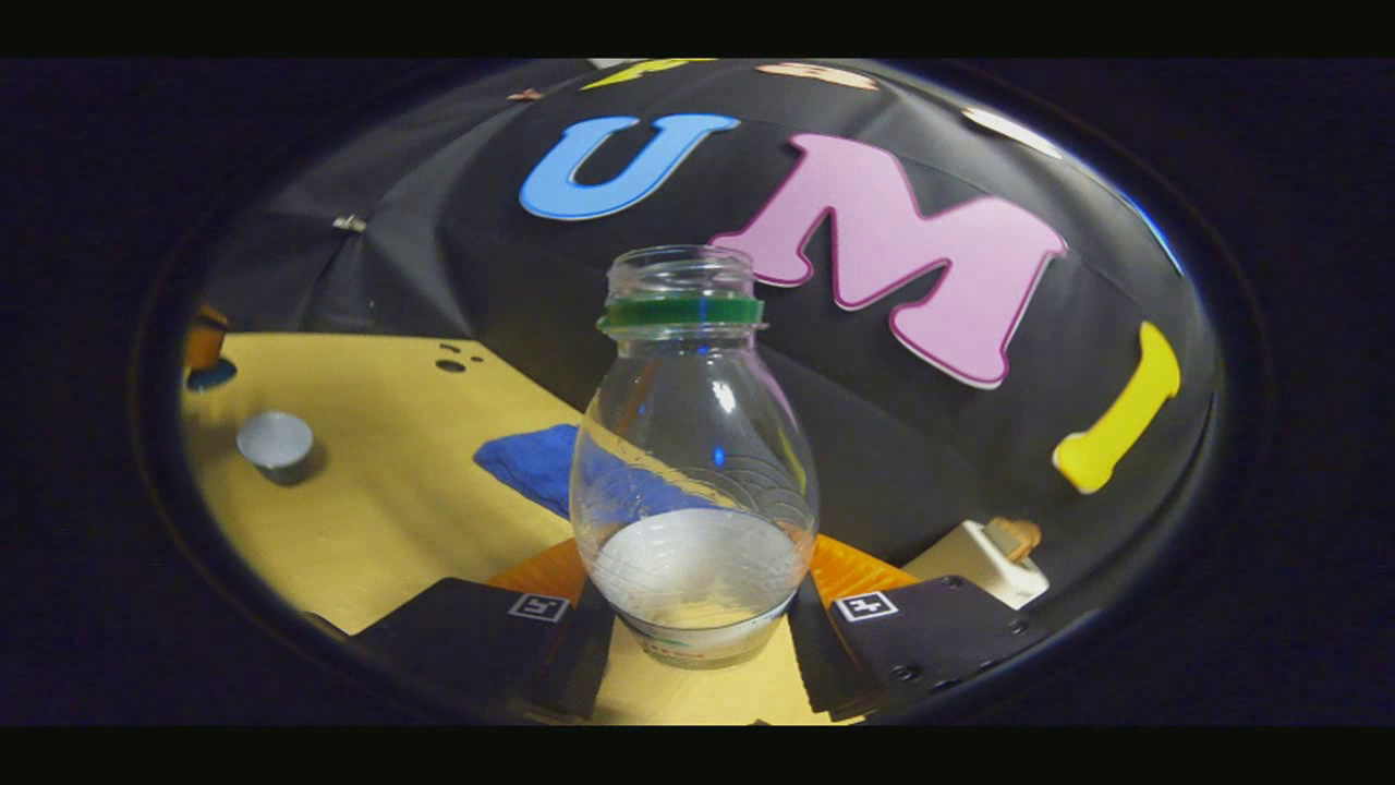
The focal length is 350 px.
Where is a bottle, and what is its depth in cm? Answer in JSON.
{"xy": [694, 481], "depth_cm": 7.1}
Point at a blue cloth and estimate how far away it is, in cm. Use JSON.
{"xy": [525, 459], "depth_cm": 32.0}
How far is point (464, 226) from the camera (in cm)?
45.8
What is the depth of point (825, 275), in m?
0.343
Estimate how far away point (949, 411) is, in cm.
33.4
